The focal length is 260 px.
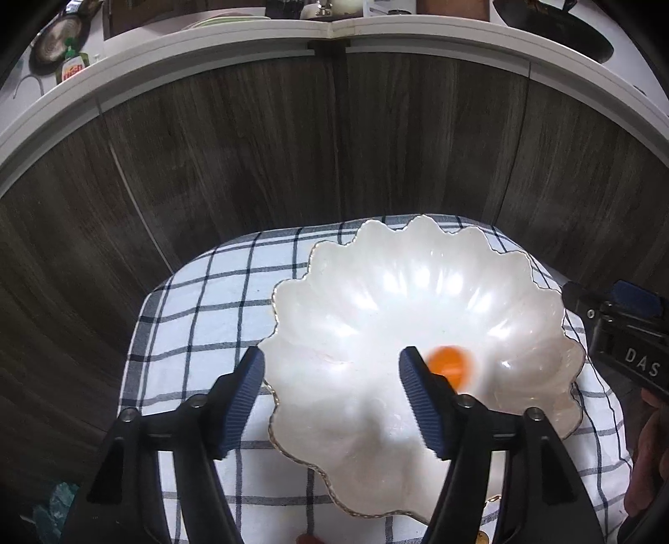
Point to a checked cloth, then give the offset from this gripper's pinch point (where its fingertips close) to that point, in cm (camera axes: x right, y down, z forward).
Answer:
(201, 301), offset (-16.2, -1.4, 16.1)

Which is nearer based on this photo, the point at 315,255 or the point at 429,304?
the point at 315,255

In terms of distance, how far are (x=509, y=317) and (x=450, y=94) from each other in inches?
14.00

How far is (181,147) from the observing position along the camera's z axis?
29.4 cm

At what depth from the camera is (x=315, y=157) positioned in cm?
51.5

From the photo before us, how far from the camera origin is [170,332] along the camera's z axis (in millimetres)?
262

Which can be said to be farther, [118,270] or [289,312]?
[118,270]

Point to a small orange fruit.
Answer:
[450,363]

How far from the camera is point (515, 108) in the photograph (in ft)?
0.798

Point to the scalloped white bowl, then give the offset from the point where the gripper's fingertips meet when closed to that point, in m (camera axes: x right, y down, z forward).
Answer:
(376,293), offset (0.049, -0.026, 0.140)

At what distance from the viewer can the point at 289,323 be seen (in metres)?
0.214

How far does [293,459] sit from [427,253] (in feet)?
0.778

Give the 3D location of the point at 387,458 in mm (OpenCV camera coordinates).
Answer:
(45, 137, 166)

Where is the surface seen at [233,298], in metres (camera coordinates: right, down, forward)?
(-0.119, 0.016, 0.295)

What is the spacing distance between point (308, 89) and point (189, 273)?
40.8 cm

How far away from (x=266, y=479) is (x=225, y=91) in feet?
1.618

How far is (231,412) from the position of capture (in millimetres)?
72

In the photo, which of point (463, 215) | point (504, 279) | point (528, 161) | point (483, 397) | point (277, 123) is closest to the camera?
point (483, 397)

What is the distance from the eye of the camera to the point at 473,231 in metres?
0.250

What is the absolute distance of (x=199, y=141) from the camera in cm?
31.1
